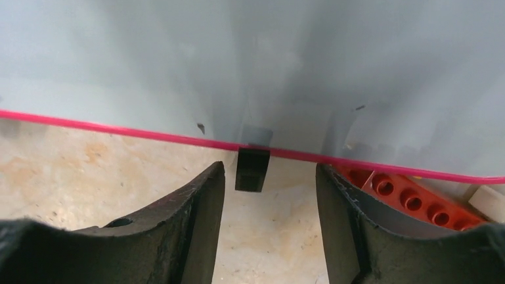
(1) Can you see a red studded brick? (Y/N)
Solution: Y.
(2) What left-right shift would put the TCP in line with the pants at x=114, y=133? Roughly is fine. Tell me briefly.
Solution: I can't find the pants in this picture.
